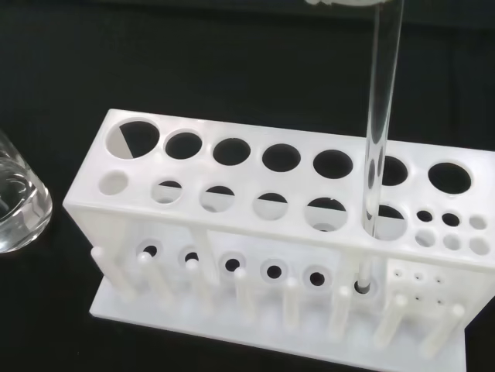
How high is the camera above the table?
0.295 m
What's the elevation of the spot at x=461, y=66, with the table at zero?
0.000 m
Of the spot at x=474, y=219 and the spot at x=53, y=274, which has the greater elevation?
The spot at x=474, y=219
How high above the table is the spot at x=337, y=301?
0.055 m
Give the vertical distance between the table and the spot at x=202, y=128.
0.087 m
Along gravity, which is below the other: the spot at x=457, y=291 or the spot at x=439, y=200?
The spot at x=457, y=291
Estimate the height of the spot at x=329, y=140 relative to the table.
0.086 m
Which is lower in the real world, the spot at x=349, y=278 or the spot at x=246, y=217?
The spot at x=349, y=278
